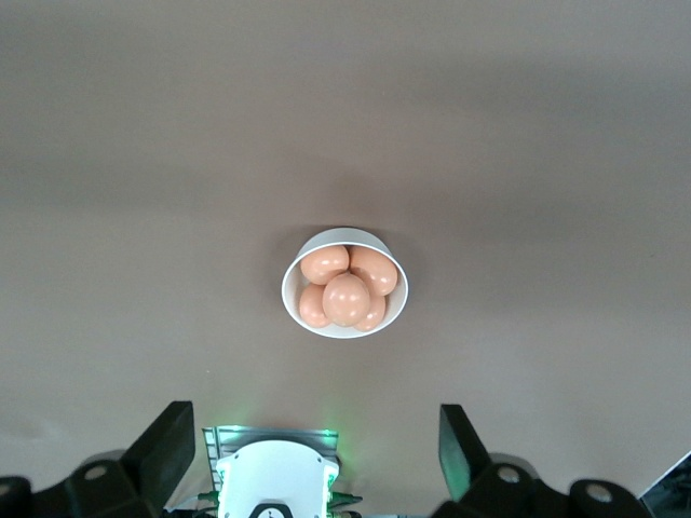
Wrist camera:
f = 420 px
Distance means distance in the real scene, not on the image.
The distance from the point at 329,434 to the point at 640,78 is 0.556 meters.
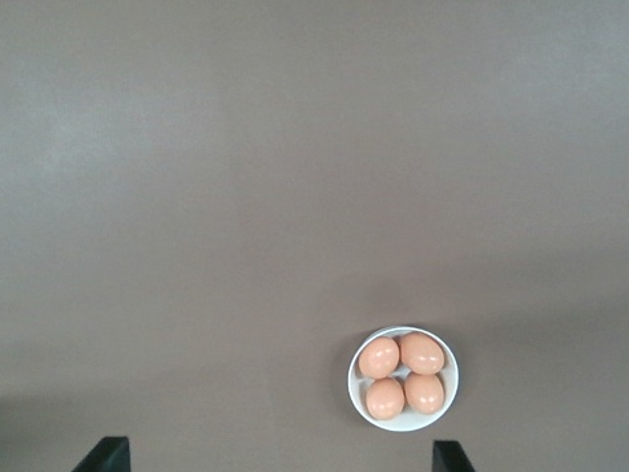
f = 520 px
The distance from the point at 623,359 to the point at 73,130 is 0.666 meters.
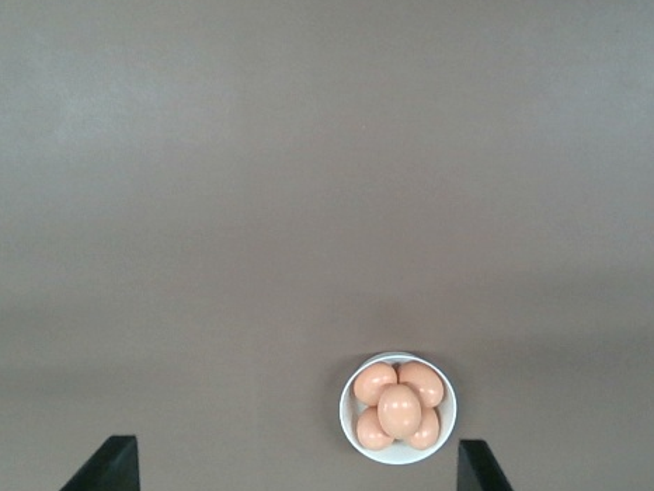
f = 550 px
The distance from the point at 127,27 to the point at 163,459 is 0.464 meters.
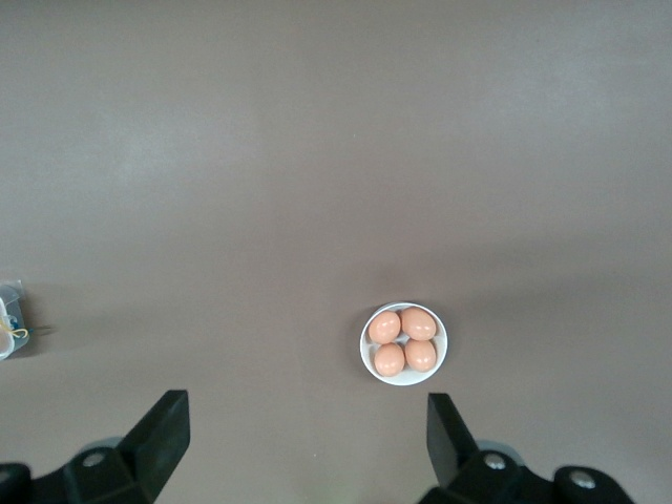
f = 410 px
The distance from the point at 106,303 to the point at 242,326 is 0.198 meters.
